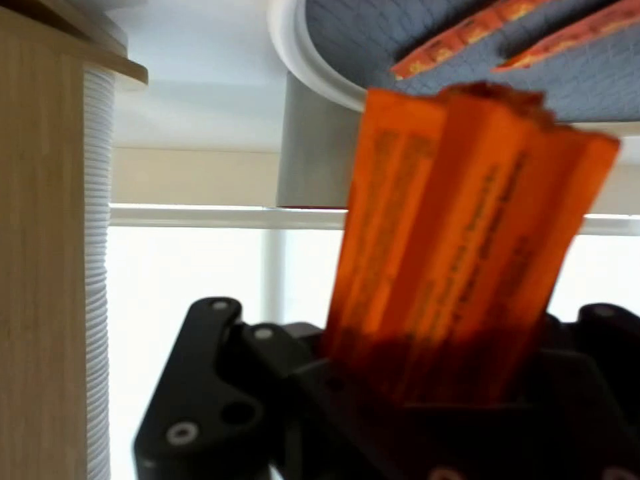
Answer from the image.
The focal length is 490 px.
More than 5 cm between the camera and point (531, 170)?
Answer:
yes
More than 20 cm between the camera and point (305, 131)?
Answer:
yes
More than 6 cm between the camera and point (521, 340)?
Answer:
yes
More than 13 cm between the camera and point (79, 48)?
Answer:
yes
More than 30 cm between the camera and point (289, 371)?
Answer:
no
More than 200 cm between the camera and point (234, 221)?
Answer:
no
